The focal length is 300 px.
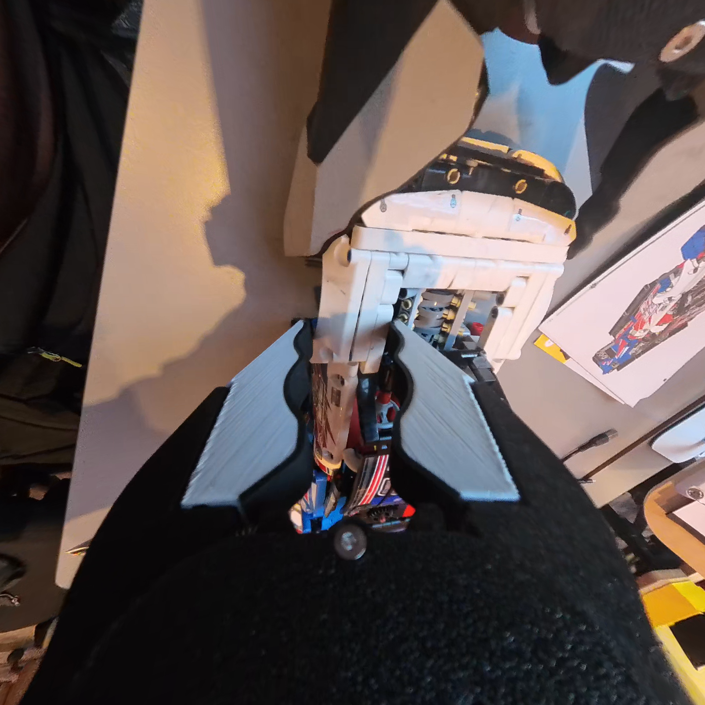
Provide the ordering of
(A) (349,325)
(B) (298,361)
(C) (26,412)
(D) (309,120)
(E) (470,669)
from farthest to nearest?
(C) (26,412), (A) (349,325), (B) (298,361), (D) (309,120), (E) (470,669)

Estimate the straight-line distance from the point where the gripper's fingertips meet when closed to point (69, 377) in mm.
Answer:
547

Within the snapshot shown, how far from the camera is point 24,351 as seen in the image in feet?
0.761

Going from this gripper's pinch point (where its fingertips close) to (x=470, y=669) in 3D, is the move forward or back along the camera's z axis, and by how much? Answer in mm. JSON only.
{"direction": "back", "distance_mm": 114}

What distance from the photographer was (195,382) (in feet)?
0.619

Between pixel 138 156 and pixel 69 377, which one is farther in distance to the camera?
pixel 69 377

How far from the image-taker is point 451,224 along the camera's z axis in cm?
11.6

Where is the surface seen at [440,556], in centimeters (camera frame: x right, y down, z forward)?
(1.5, 3.4, 5.0)

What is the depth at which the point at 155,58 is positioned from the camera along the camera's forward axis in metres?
0.104

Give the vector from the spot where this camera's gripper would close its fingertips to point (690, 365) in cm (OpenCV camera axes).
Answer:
(35.3, 2.8, 15.6)

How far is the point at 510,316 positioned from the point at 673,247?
0.152 m

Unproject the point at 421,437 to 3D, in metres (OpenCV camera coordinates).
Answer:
(0.018, 0.022, 0.076)

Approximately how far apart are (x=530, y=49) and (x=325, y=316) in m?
0.142

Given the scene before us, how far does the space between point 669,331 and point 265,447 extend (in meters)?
0.357

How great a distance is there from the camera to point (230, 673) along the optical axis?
38 millimetres

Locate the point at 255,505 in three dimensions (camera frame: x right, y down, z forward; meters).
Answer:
(-0.021, 0.033, 0.063)

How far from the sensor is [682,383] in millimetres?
328

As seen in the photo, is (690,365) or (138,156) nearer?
(138,156)

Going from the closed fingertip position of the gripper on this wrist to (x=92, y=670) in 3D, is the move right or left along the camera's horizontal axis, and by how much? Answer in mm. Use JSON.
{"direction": "left", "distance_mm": 33}

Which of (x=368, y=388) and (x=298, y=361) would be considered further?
(x=368, y=388)

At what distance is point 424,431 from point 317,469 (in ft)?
0.415

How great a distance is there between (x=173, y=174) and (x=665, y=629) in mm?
4732

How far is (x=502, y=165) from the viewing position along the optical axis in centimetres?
11.6

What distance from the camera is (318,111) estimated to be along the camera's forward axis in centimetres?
6.5

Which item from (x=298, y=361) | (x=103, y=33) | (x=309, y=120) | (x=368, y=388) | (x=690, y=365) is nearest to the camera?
(x=309, y=120)

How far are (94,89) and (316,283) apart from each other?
0.611ft

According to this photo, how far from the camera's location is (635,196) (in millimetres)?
103
